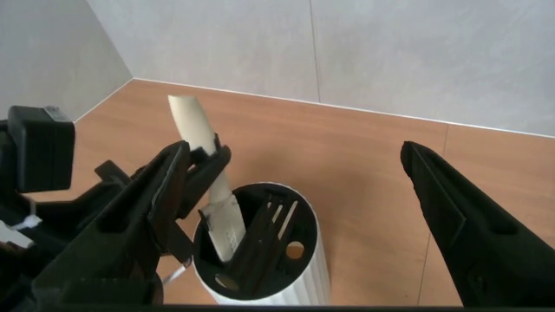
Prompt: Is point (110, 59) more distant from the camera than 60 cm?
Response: yes

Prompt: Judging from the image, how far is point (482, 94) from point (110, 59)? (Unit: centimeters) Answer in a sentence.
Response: In the real scene, point (482, 94) and point (110, 59) are separated by 116.3 cm, point to point.

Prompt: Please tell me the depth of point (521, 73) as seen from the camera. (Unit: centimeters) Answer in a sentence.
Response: From the lens, point (521, 73) is about 53.8 cm away.

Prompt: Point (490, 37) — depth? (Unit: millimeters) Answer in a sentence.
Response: Along the camera's viewing axis, point (490, 37) is 518 mm out.

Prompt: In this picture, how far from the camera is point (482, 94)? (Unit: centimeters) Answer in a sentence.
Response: Along the camera's viewing axis, point (482, 94) is 59.6 cm out.

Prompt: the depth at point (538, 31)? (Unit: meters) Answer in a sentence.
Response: Seen from the camera, point (538, 31) lies at a depth of 0.483 m.

